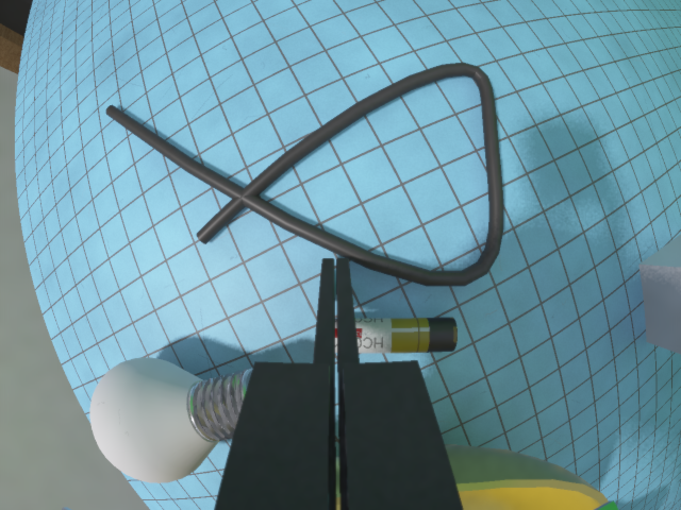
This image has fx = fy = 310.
The battery @ (404, 335), left or right of the fingertips, and how much?
a) left 3 cm b) right 3 cm
=> b) right 3 cm
left or right for pixel (522, 119)
a) right b) left
=> a) right
Which way and how far, horizontally and vertically, to line the fingers up with the bulb @ (163, 417)?
a) right 6 cm and up 3 cm b) left 6 cm and down 3 cm c) left 6 cm and up 3 cm d) right 6 cm and down 3 cm
=> b) left 6 cm and down 3 cm
What left-right and up-down translation of the end effector aligns it with pixel (487, 194), leaving depth alone?
a) right 7 cm and down 3 cm b) right 7 cm and up 3 cm c) left 7 cm and up 3 cm d) left 7 cm and down 3 cm
=> b) right 7 cm and up 3 cm
According to the camera on the gripper, do we move up or down to point at the battery @ (404, 335)?
a) down b) up
=> a) down
